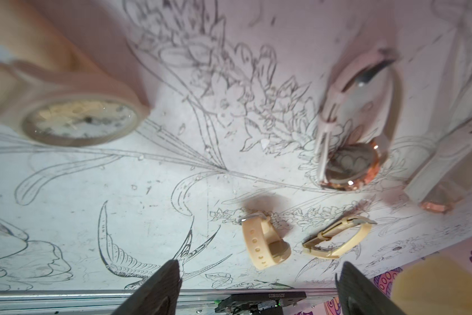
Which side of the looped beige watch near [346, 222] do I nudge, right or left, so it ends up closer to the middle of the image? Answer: right
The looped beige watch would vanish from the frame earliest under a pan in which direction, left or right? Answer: left
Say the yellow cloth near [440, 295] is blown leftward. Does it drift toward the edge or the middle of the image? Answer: the middle
